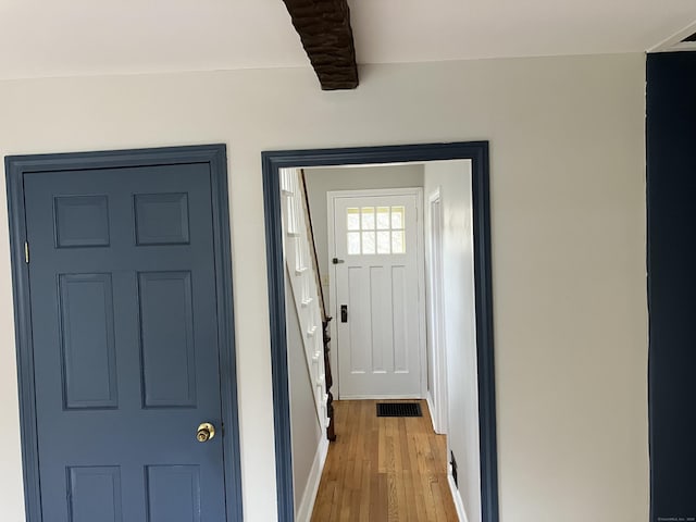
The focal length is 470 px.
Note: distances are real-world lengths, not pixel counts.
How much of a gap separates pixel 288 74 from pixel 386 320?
122 inches

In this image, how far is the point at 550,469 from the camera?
182 cm

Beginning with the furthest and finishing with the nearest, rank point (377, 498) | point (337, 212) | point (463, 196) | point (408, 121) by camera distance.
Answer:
point (337, 212)
point (377, 498)
point (463, 196)
point (408, 121)

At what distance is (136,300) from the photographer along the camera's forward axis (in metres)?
1.88

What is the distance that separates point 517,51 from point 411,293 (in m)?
3.01

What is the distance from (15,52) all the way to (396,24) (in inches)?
51.2

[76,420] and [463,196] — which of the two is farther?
[463,196]

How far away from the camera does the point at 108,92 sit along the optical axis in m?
1.85

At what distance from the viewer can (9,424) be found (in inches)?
76.0

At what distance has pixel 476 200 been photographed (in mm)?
1800

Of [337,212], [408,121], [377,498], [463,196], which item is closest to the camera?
[408,121]

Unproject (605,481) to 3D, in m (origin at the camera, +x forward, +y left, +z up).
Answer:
(1.81, -0.98, -0.84)

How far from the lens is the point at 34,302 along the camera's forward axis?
74.8 inches

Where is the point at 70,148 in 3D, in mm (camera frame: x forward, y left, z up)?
(1866, 1097, 444)

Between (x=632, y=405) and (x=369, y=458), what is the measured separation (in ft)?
6.88

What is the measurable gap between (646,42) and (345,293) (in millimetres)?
3273

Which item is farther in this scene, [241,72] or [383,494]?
[383,494]

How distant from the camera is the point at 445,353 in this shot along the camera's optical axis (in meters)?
3.30

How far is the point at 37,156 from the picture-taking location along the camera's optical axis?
186cm

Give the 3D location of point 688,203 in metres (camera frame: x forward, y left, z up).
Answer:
(1.74, -1.25, 0.21)

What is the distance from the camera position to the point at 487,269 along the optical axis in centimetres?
179

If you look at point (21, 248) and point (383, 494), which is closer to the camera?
point (21, 248)

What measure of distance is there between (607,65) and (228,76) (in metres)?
1.43
